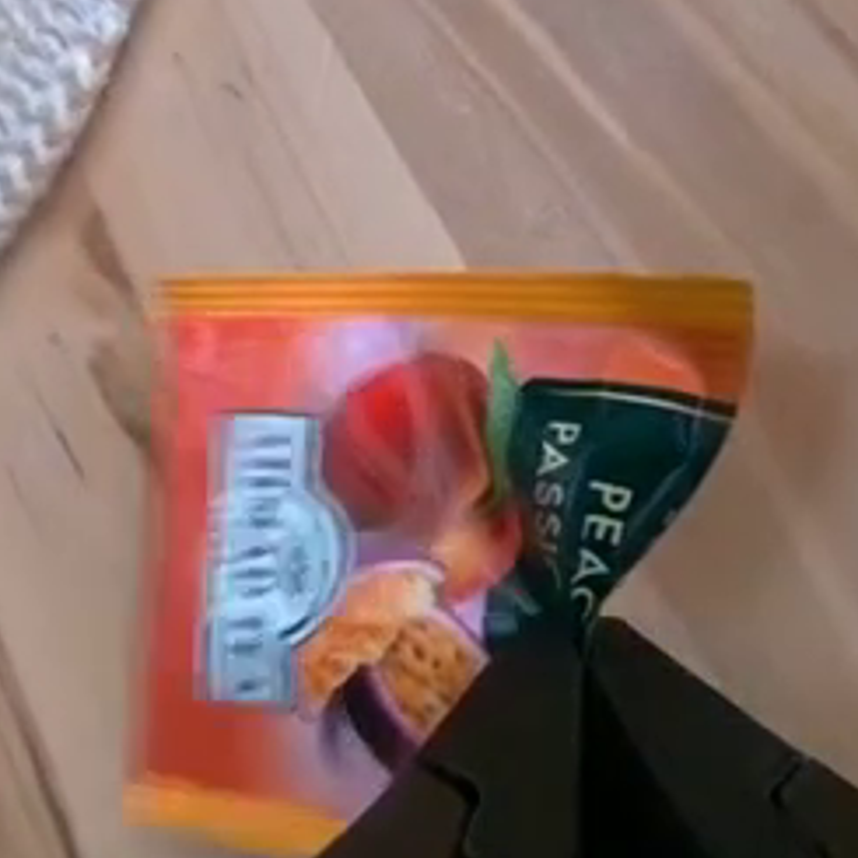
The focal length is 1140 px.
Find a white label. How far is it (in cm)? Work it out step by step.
Location: (274, 527)
Edges: (268, 705), (288, 419)
Apparent size = √((288 − 268)² + (705 − 419)²) = 287 px
Actual size ≈ 3.2 cm
Distance = focal length × actual size / apparent size = 1140 × 3.2 / 287 = 12.7 cm
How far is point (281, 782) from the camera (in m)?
0.12
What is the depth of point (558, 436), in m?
0.11
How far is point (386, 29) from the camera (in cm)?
14.0
